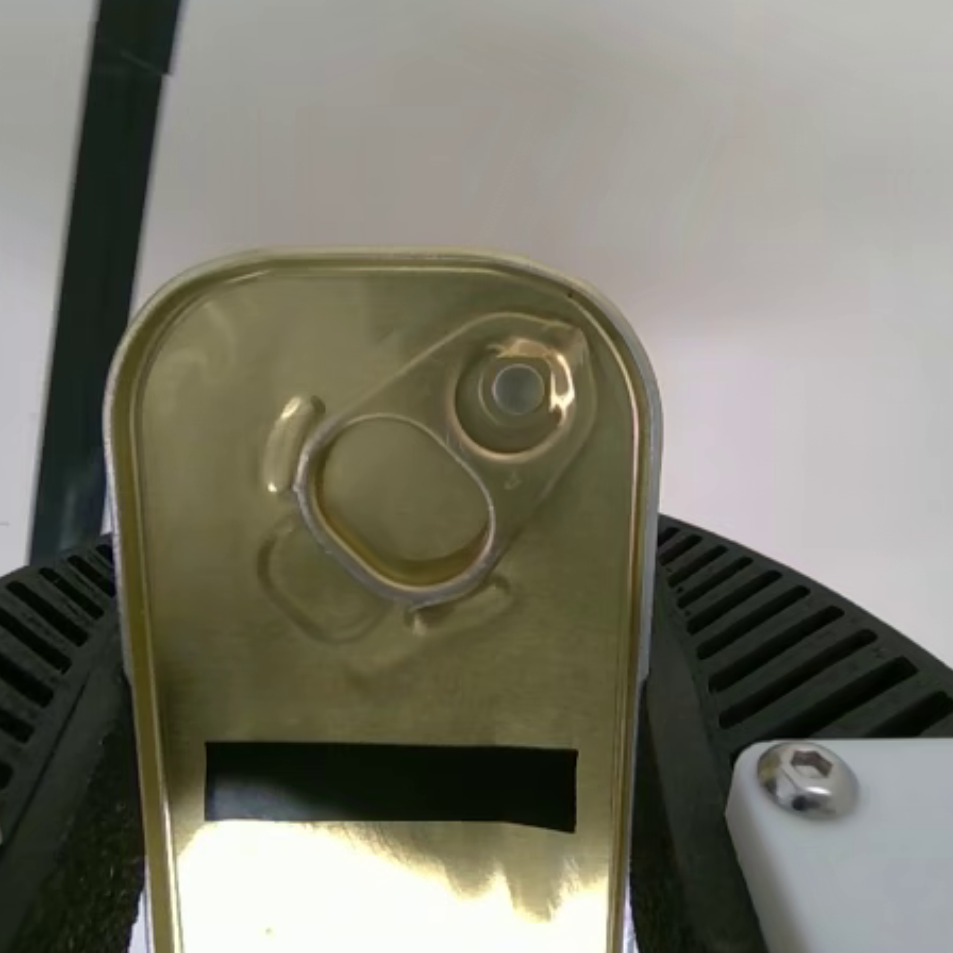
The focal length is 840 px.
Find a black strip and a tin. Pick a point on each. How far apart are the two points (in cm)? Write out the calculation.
Black strip: pixel (256, 779), depth ≈ 8.8 cm
Tin: pixel (383, 458), depth ≈ 8.4 cm
Gap in the image plane ≈ 3.7 cm
Depth gap = 8.8 - 8.4 = 0.4 cm
Total distance = √(gap in the image plane² + depth gap²) = √(3.7² + 0.4²) = 3.7 cm
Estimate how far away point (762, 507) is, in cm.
20.8
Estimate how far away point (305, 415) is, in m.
0.083
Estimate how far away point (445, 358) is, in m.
0.082
